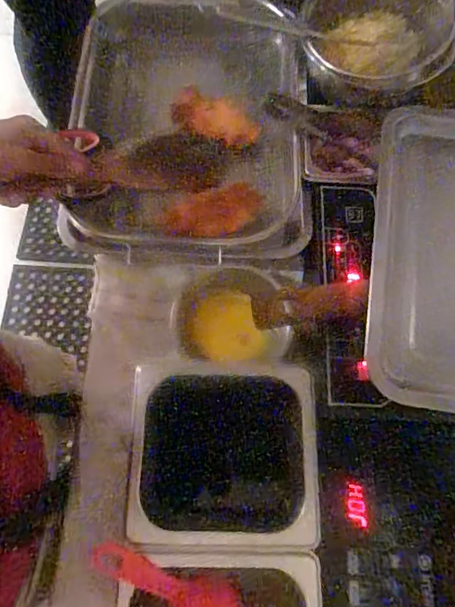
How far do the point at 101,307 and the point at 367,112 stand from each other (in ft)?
1.30

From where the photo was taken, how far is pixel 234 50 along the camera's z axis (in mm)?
687

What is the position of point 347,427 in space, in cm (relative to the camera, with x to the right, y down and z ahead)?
(11.7, 11.8, 48.6)

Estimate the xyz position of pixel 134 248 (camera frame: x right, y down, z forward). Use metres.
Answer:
(-0.102, -0.063, 0.537)

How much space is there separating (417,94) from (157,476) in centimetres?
50.9

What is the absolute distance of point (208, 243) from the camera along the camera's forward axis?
21.07 inches

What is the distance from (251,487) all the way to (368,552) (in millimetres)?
117

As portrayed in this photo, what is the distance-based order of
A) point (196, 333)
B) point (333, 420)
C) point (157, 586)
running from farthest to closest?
point (196, 333)
point (333, 420)
point (157, 586)

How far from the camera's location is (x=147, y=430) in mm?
481

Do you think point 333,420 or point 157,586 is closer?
point 157,586

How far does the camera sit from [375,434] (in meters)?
0.48

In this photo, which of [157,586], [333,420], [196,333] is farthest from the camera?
[196,333]

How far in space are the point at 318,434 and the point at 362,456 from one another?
1.78 inches

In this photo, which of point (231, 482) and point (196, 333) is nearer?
point (231, 482)

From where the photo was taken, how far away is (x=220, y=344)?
534mm

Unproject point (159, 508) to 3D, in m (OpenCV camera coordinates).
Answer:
(-0.061, 0.183, 0.461)

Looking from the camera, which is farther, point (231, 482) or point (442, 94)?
point (442, 94)

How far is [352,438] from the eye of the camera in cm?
48.4

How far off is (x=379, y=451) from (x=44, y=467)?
1.028ft

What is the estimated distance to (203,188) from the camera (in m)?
0.59

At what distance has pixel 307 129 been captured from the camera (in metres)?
0.57

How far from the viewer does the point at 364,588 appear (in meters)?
0.45

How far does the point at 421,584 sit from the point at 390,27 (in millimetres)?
591
